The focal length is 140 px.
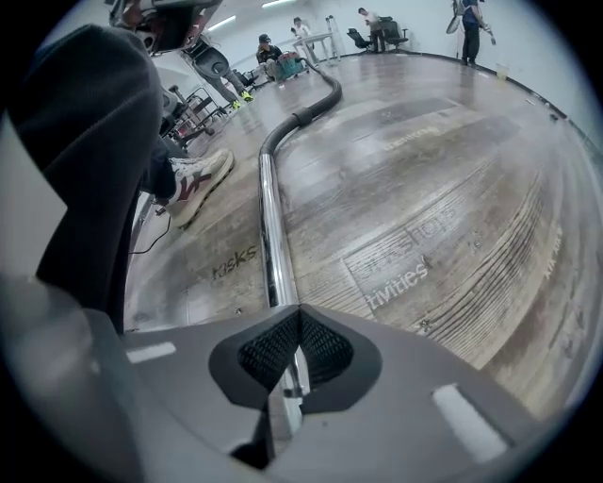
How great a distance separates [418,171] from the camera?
0.573ft

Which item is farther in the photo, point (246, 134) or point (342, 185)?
point (246, 134)

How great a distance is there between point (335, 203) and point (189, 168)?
0.390 metres

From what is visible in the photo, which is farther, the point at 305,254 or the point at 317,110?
the point at 317,110

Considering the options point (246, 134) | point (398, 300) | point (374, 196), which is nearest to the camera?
point (398, 300)

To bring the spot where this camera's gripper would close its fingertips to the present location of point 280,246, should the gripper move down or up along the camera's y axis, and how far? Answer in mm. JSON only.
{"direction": "up", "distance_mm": 41}

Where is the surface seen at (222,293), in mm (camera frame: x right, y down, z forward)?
(-129, 91, 206)

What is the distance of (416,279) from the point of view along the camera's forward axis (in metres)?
0.124

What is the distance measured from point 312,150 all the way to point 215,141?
36.80 inches

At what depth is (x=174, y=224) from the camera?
0.338m

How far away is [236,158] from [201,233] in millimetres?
301

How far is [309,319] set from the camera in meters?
0.088

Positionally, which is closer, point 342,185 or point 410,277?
point 410,277

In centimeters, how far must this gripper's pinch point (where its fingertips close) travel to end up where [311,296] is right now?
5.7

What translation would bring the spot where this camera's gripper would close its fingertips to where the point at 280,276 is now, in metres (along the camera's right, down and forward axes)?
(-0.019, -0.007, 0.058)

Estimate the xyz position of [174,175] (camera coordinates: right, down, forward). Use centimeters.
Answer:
(-32.2, -15.6, 27.4)

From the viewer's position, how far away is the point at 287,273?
0.556ft

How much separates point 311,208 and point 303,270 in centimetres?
9.4

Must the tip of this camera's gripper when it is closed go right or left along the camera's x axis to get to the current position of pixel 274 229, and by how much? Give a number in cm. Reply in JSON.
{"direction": "left", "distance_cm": 3.2}

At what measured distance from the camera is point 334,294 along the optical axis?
15.0 cm

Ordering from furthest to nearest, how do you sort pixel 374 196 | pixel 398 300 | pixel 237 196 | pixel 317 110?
pixel 317 110 → pixel 237 196 → pixel 374 196 → pixel 398 300

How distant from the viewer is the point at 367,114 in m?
0.295

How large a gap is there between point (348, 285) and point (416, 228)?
10.7 cm

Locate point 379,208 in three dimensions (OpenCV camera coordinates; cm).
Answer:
(10.2, -3.9, 17.5)

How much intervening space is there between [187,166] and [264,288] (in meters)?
0.383

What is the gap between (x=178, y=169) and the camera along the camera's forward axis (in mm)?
280

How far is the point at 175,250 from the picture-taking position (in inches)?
13.07
